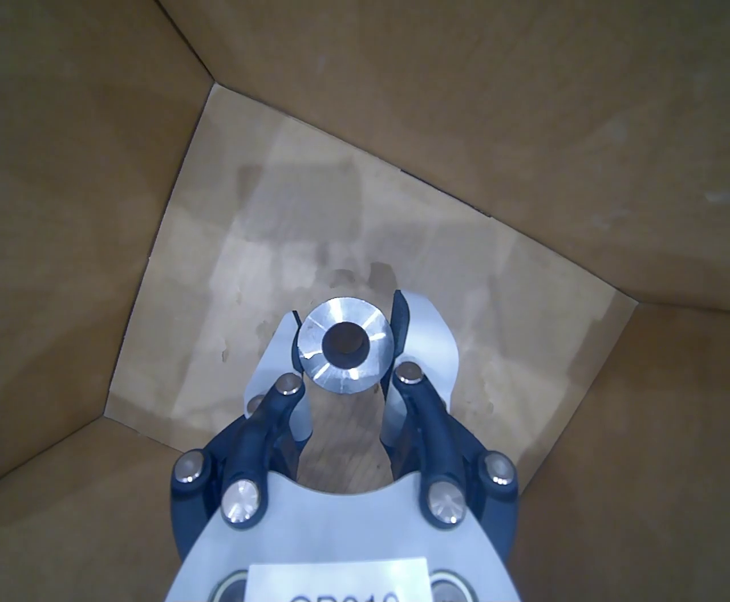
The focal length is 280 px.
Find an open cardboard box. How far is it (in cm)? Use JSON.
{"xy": [398, 86], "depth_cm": 9.3}
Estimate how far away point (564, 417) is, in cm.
18.0
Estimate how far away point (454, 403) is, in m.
0.180
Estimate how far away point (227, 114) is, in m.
0.154
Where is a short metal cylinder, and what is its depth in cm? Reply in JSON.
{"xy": [344, 346], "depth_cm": 10.2}
